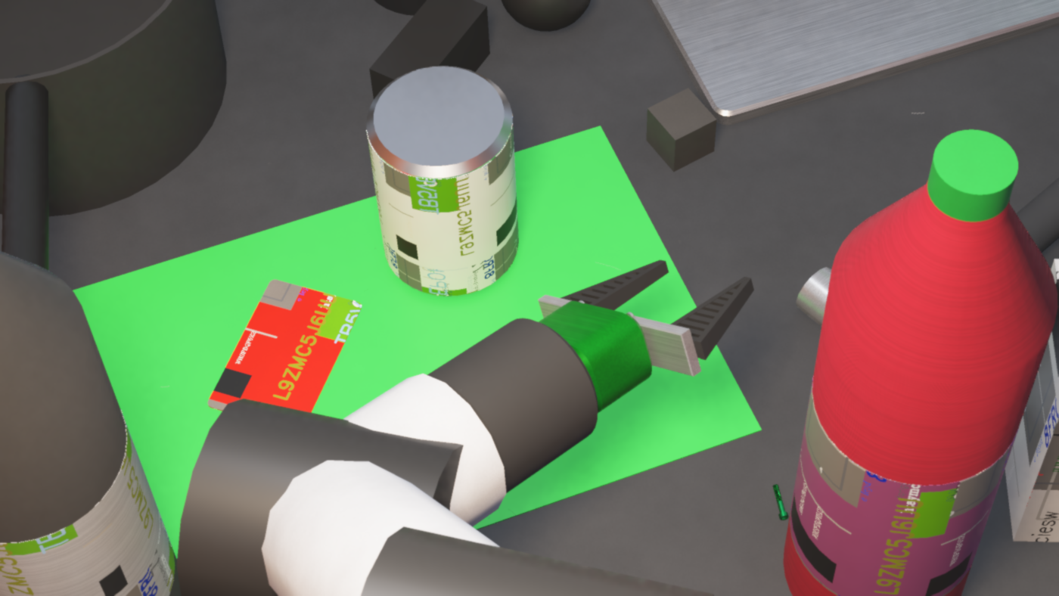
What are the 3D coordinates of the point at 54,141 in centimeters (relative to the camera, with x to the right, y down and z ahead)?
(-25.3, -8.3, 103.8)

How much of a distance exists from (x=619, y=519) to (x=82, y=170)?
1.160ft

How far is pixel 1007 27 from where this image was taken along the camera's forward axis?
44.74 inches

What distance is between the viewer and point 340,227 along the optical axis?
107.9cm

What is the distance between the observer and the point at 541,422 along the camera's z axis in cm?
84.2

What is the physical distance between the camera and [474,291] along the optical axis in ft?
3.426

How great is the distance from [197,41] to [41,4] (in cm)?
16.1

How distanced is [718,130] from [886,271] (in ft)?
1.282

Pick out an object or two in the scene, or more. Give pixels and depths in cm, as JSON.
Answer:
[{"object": "block", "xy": [681, 129], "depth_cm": 107.8}, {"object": "card", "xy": [287, 348], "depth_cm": 103.2}]

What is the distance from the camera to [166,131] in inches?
42.54

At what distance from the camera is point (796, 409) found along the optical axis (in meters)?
1.003

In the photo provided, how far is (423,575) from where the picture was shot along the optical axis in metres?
0.569

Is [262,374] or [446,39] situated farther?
[446,39]

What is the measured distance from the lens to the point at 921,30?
3.730 feet

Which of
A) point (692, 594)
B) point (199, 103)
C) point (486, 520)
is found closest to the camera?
point (692, 594)

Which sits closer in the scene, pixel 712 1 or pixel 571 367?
pixel 571 367

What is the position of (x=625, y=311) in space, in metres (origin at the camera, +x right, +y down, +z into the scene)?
(0.051, 0.007, 1.041)

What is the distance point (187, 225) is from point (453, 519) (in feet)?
1.436
